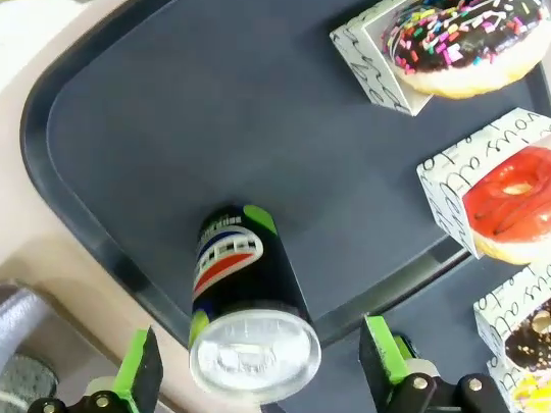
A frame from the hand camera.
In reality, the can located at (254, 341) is 45 millimetres wide.
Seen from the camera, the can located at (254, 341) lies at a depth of 133 millimetres.
